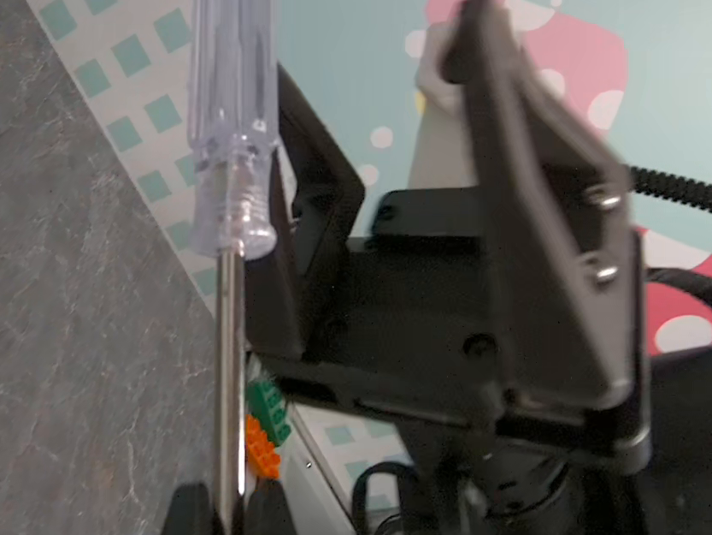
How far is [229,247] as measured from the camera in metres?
0.10

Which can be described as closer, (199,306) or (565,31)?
(565,31)

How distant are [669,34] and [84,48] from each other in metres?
0.49

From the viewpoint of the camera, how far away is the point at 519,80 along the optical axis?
4.69 inches

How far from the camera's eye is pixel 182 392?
1.626 feet

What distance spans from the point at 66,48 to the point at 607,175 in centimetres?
50.3

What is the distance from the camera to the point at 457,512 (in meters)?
0.19

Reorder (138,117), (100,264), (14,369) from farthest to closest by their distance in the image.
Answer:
1. (138,117)
2. (100,264)
3. (14,369)

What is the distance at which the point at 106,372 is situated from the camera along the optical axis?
404 millimetres

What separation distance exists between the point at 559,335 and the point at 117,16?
483 millimetres

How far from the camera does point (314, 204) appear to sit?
182 mm

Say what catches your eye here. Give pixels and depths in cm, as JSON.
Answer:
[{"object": "screwdriver", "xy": [232, 51], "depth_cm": 10.2}]

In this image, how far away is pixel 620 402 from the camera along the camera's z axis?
13.2 cm

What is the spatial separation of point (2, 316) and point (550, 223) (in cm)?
32.5

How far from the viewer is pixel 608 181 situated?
0.15 meters

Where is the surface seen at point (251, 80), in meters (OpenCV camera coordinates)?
(-0.019, -0.032, 0.102)

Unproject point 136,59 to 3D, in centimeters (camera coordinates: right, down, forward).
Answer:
(-20.4, -18.2, 49.2)

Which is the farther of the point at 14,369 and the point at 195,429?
the point at 195,429
